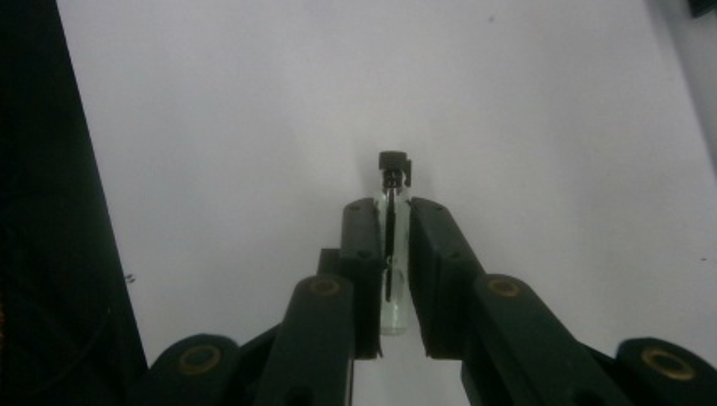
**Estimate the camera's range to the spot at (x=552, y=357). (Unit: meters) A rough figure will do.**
0.05 m

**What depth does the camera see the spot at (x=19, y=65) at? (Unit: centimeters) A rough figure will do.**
13 cm

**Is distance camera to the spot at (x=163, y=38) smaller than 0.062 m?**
no

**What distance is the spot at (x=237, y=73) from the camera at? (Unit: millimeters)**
126 mm

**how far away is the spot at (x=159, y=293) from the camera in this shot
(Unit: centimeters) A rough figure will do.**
13 cm

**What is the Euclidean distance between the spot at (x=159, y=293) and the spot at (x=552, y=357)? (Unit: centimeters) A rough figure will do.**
12 cm

